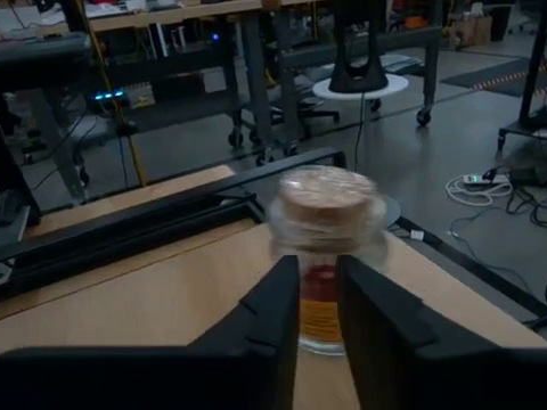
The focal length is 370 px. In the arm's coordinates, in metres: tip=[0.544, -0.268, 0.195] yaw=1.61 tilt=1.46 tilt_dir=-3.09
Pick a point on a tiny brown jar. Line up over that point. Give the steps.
Tiny brown jar: pixel (326, 205)
Going straight down, the gripper lands at: (317, 269)
Offset right in the image ≈ 0.004 m
Offset up in the image ≈ 0.004 m
Image right, in the arm's axes = (cos(yaw), sin(yaw)) = (cos(1.61), sin(1.61)) = (-0.039, 0.999)
Image up, in the arm's axes = (-sin(yaw), cos(yaw)) = (-0.999, -0.039)
Move = offset right · image right + offset up · image up = 0.004 · (-0.039, 0.999) + 0.004 · (-0.999, -0.039) = (-0.004, 0.004) m
Target = tip + move = (0.544, -0.268) + (-0.004, 0.004) = (0.540, -0.264) m
Distance to move = √((-0.004)² + 0.004²) = 0.006 m
Lined up before moving (within 0.02 m)? 0.006 < 0.02, so yes
